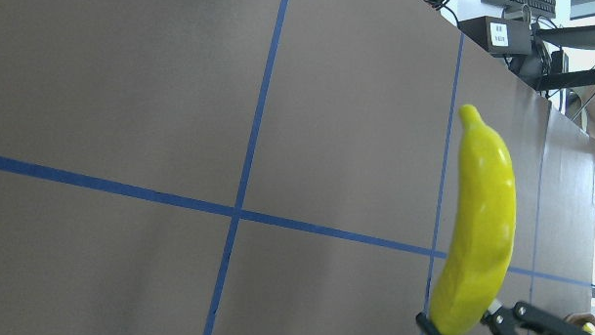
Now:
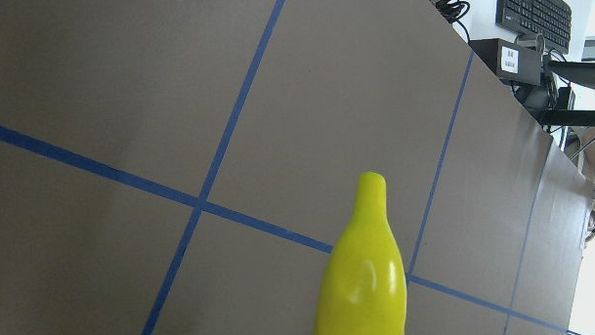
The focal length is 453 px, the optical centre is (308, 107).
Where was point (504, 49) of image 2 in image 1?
[492, 25]
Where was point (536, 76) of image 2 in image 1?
[527, 46]
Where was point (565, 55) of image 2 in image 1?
[553, 19]
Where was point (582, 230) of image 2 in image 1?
[593, 186]
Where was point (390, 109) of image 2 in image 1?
[393, 100]
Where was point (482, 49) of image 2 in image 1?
[471, 28]
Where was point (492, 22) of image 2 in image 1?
[478, 1]
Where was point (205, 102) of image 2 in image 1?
[227, 120]
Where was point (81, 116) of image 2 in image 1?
[124, 151]
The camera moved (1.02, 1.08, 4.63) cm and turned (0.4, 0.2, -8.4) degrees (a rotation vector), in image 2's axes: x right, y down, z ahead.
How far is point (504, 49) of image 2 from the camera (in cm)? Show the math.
Same point in image 1: (492, 25)
Lens distortion: small
With the camera's turn undone = (492, 25) rotated by (-0.4, -0.2, 8.4) degrees = (500, 56)
Disparity in y = 56 - 49 = 7 px, too small to triangulate
Depth by eye ≈ 96.1 cm
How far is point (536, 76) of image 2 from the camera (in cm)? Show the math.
Same point in image 1: (527, 46)
Lens distortion: small
With the camera's turn undone = (527, 46) rotated by (-0.4, -0.2, 8.4) degrees = (531, 82)
Disparity in y = 82 - 76 = 6 px, too small to triangulate
Depth by eye ≈ 108.0 cm
